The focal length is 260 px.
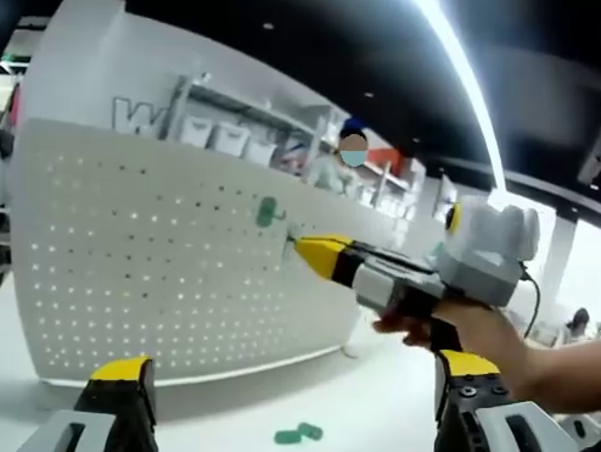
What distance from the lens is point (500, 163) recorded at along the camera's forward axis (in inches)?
120.45

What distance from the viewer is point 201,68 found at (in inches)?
90.50

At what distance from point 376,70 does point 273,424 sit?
320.3 cm

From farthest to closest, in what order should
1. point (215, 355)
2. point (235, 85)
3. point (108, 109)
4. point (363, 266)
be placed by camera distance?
point (235, 85) > point (108, 109) > point (215, 355) > point (363, 266)

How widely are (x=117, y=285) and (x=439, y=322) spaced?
0.356 metres

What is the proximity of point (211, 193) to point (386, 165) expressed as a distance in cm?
368.5

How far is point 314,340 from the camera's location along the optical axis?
0.552 m

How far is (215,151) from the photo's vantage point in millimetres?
2101

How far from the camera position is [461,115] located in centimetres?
281.7

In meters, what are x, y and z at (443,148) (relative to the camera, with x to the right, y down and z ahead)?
(2.551, -1.410, 3.977)

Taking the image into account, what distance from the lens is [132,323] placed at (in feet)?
0.915

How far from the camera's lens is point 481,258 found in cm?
13.9

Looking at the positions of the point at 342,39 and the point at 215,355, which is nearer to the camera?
the point at 215,355

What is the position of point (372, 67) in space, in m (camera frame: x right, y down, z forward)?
(0.841, -1.825, 2.501)

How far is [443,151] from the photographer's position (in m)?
4.098

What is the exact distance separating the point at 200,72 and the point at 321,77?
151.0cm

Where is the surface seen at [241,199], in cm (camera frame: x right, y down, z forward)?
(-7.9, -3.6, 34.1)

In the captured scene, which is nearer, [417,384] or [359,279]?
[359,279]

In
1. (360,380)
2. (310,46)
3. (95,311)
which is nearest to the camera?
(95,311)

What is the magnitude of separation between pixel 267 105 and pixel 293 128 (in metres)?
0.528

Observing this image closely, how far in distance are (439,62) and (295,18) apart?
1533 millimetres

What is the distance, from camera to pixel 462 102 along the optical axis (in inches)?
99.97

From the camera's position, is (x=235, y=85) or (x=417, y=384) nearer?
(x=417, y=384)
